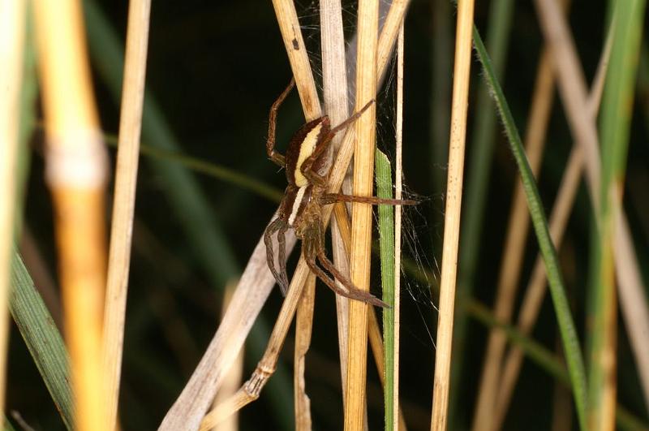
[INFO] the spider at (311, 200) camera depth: 143 mm
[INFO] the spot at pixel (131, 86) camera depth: 133 mm
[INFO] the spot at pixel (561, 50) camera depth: 169 mm
